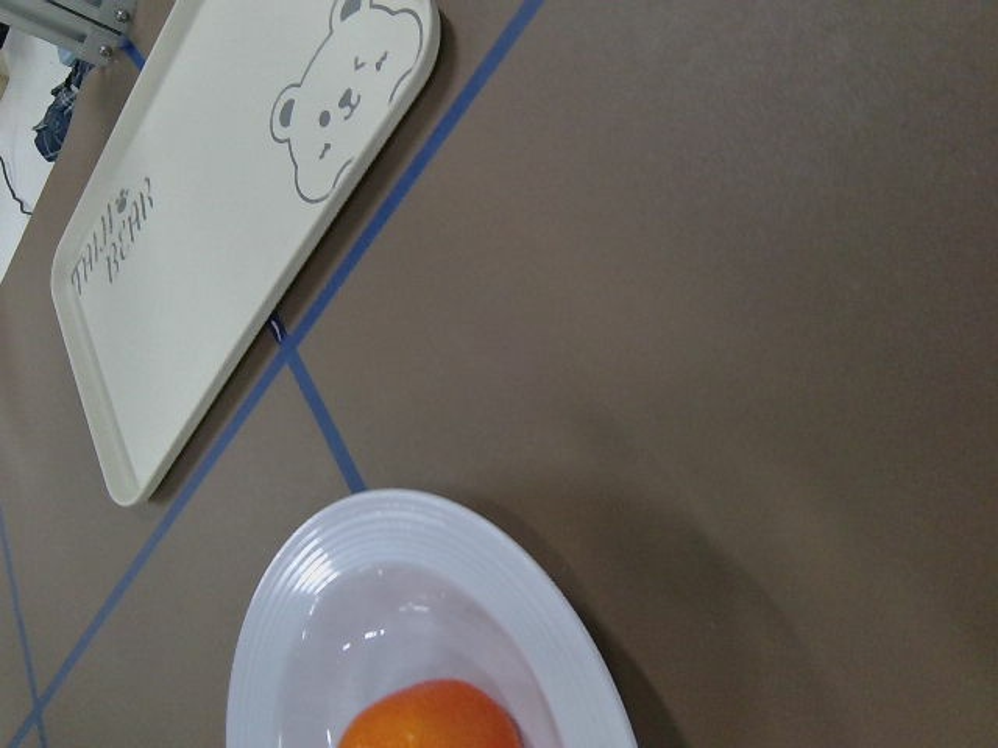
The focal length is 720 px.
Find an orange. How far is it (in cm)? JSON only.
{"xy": [434, 712], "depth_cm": 25.6}
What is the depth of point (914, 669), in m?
0.203
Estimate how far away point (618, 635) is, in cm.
26.1
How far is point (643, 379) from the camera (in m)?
0.266
